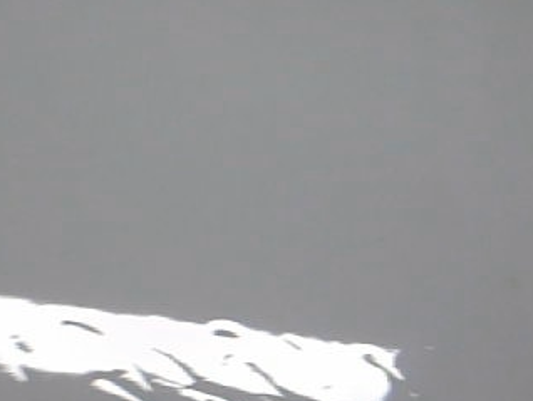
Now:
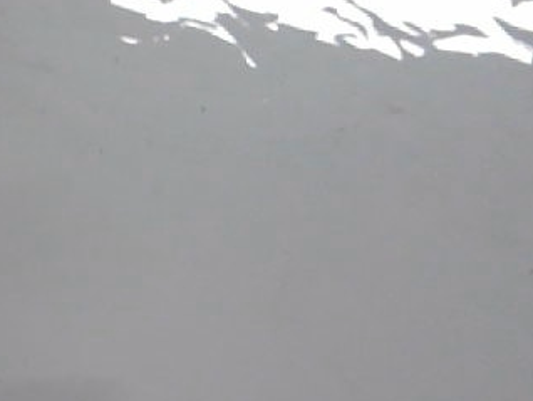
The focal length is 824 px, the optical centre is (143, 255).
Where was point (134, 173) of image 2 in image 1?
out of view
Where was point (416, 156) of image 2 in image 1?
out of view
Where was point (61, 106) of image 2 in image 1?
out of view
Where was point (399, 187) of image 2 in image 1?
out of view
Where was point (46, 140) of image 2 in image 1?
out of view
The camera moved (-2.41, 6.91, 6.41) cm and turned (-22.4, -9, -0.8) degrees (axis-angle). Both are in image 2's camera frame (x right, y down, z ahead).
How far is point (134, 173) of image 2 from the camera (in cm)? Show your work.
Match in image 1: out of view, so can't triangulate
Depth by eye ≈ 19.5 cm
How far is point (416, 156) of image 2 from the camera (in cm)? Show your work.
Match in image 1: out of view, so can't triangulate
Depth by eye ≈ 20.2 cm
